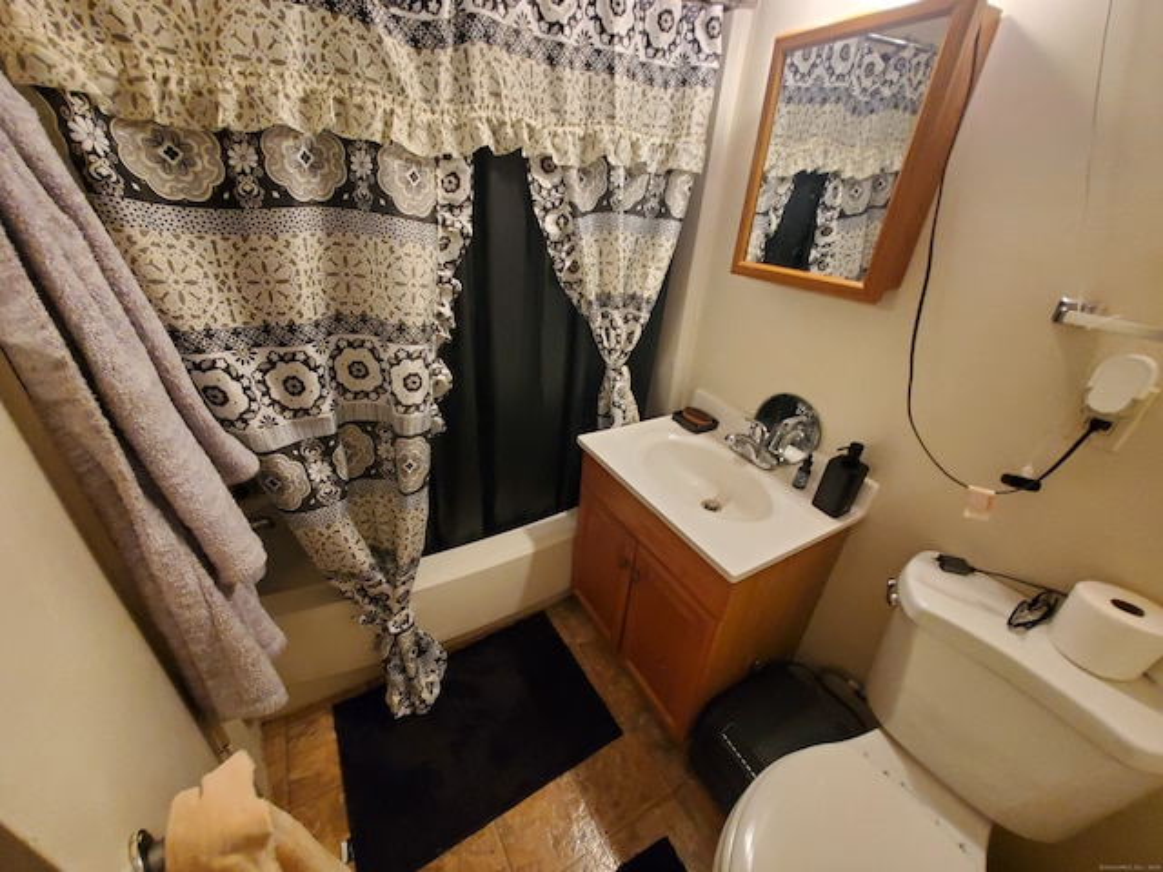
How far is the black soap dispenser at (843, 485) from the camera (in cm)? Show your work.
Edges: (859, 442), (828, 516)
Actual size ≈ 18.7 cm
Size in pixels = sqrt((859 - 828)^2 + (516 - 442)^2) = 80 px
Focal length ≈ 450 px
Distance from the camera = focal length * actual size / size in pixels = 450 * 18.7 / 80 = 105.2 cm
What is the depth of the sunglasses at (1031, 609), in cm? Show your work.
Edges: (1006, 624), (1064, 597)
Actual size ≈ 11.2 cm
Size in pixels = sqrt((1064 - 1006)^2 + (624 - 597)^2) = 64 px
Distance from the camera = focal length * actual size / size in pixels = 450 * 11.2 / 64 = 78.8 cm
